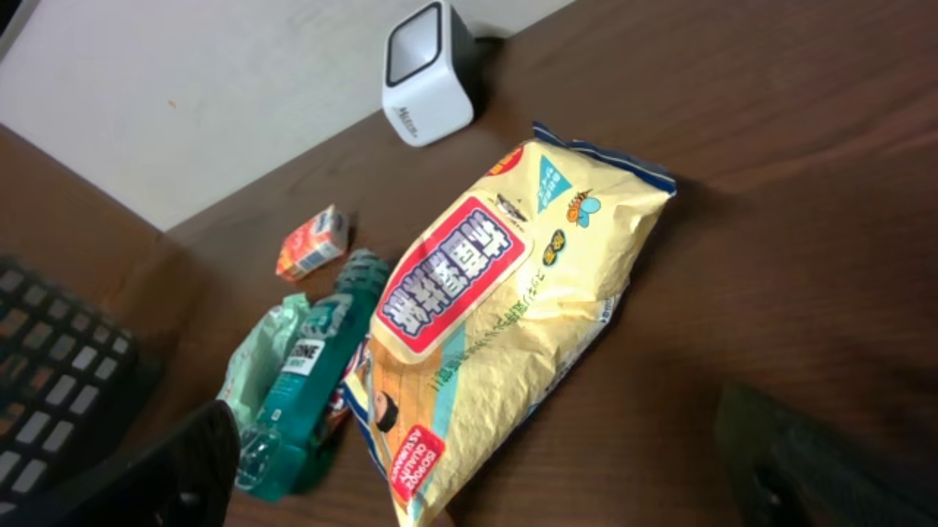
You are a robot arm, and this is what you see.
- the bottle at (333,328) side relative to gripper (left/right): Left.
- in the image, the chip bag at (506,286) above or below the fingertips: Above.
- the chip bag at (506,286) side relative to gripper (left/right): Right.
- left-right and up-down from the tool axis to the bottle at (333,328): Left: 8.5cm, then down: 9.5cm.
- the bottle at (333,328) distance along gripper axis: 18.7cm.
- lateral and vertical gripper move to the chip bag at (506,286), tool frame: Right: 2.1cm, then down: 4.4cm.
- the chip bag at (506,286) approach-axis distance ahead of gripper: 15.0cm.
